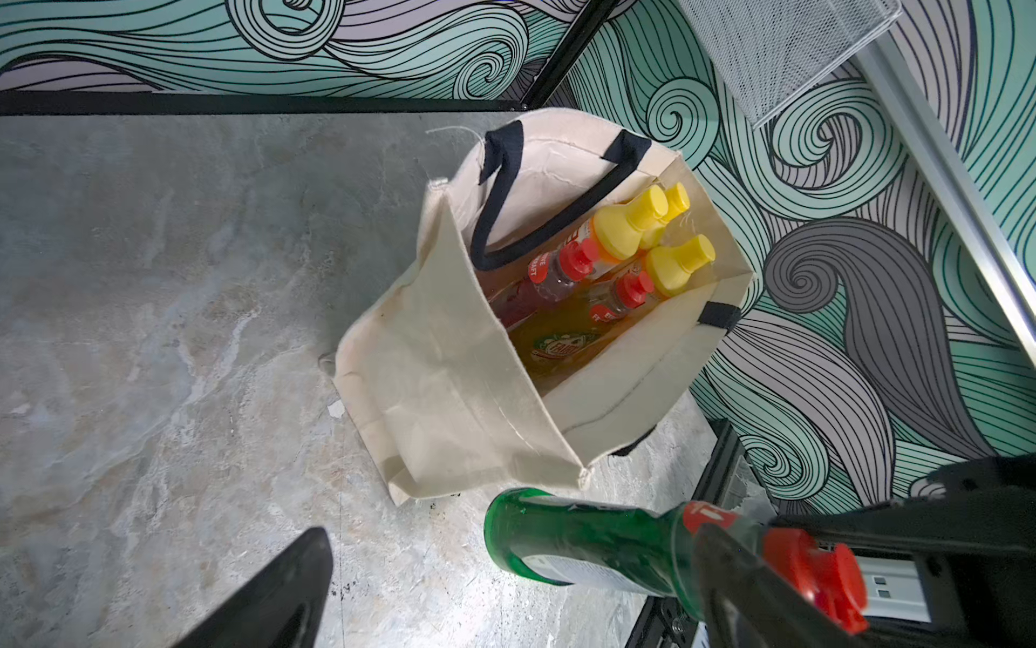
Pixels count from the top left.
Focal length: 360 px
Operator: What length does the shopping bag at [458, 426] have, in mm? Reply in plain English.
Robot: Measured along its longest side, the shopping bag at [458, 426] is about 409 mm.
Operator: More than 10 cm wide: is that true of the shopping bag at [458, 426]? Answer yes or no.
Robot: Yes
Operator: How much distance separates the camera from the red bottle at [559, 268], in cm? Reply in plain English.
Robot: Looking through the camera, the red bottle at [559, 268] is about 31.5 cm away.
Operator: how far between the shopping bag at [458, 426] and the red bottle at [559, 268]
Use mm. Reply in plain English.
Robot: The Euclidean distance from the shopping bag at [458, 426] to the red bottle at [559, 268] measures 156 mm.
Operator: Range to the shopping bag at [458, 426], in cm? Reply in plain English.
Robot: From where the picture was taken, the shopping bag at [458, 426] is about 22.9 cm away.
